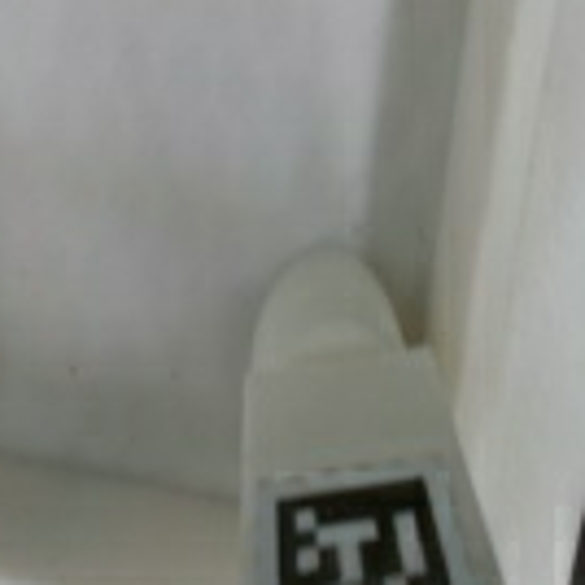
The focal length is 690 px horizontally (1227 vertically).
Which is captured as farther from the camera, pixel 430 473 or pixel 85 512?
pixel 85 512

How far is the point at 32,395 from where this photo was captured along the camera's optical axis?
145mm

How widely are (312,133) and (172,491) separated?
0.172 feet

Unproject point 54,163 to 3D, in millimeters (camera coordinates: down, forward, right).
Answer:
(-14, 137, -46)

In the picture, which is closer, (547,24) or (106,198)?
(547,24)

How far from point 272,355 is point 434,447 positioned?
39 millimetres

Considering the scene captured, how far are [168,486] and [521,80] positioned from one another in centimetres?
8.6

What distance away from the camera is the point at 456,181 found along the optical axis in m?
0.133

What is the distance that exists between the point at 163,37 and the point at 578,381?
84 mm

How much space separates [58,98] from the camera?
0.443ft

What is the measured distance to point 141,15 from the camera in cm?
13.3

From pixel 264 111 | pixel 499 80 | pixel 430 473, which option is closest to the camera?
pixel 430 473

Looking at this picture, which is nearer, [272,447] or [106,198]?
[272,447]

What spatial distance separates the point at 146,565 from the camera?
13.2cm

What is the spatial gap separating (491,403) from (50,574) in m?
0.081

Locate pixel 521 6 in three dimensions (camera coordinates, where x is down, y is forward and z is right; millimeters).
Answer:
(-25, 109, 36)

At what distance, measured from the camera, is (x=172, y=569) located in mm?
132

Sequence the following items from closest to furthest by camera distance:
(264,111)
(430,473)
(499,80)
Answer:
(430,473) → (499,80) → (264,111)

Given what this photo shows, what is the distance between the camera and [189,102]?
136 mm

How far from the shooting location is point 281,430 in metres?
0.103

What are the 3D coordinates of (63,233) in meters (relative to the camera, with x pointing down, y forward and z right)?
(-0.006, 0.140, -0.045)

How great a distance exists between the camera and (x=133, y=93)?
13.6cm

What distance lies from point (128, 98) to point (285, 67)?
3.0 cm
